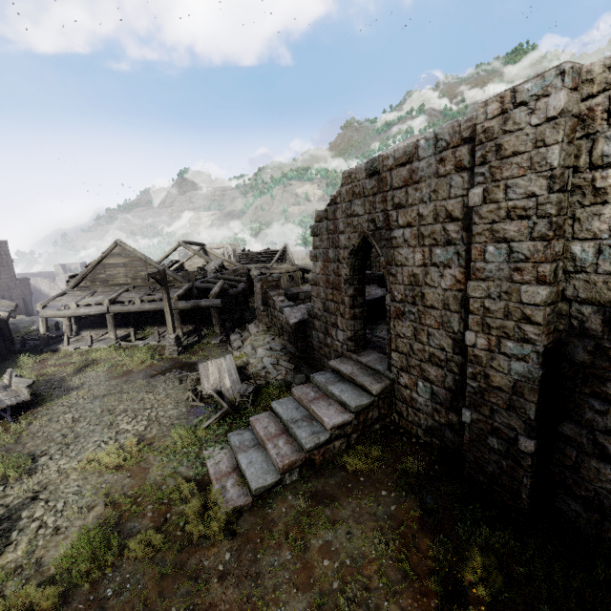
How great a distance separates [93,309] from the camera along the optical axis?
62.0ft

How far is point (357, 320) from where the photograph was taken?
1029 centimetres

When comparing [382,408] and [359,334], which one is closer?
[382,408]

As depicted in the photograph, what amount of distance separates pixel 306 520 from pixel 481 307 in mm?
5584

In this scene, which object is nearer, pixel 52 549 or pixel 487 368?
pixel 487 368

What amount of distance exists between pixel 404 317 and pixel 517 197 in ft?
12.6

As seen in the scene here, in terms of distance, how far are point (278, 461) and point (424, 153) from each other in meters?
7.90

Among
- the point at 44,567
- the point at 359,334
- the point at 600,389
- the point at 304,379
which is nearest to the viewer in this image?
the point at 600,389

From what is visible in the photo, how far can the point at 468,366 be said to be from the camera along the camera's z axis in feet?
20.0

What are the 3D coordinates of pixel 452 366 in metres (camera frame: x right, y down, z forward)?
(3.31, 1.37, 6.89)

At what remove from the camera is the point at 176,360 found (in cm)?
1627

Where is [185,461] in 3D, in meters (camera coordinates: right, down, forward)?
(-3.33, 4.34, 8.50)

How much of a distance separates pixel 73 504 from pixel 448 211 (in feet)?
35.6

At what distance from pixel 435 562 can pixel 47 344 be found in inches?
929

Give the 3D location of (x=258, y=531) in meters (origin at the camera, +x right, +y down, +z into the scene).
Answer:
(-1.01, 4.84, 6.55)

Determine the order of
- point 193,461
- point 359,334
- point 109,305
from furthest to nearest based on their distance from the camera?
1. point 109,305
2. point 359,334
3. point 193,461

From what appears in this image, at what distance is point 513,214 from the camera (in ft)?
16.2

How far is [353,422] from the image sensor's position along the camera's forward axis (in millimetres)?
8281

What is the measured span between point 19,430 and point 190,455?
276 inches

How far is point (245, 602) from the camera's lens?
539cm

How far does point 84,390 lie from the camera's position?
43.9 feet

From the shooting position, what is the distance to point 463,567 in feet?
16.8
